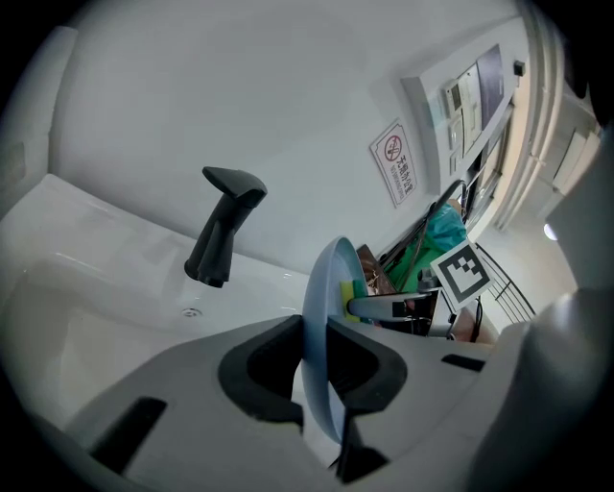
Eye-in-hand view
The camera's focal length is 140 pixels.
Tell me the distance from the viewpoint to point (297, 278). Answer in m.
About 0.414 m from the camera.

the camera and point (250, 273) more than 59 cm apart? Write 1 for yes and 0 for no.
0

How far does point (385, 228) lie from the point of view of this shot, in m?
About 0.493 m.

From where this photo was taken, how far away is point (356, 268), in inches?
Approximately 8.9 in.

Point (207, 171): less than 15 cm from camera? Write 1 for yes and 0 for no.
1

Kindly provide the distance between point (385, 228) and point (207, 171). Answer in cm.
Around 54.4 cm.

